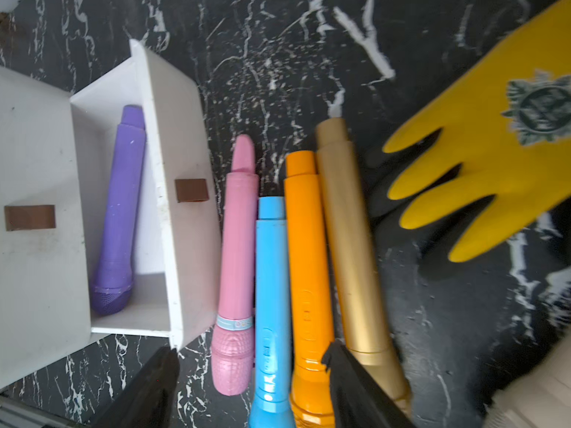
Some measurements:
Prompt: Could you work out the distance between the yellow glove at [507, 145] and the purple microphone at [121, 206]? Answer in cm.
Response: about 35.1 cm

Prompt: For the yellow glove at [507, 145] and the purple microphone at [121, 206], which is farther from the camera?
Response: the purple microphone

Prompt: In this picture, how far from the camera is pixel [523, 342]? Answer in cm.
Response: about 20.1 cm

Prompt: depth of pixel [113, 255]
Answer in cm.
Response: about 27.3 cm

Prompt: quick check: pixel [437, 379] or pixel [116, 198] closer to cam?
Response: pixel [437, 379]

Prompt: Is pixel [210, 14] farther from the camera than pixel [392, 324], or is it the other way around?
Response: pixel [210, 14]

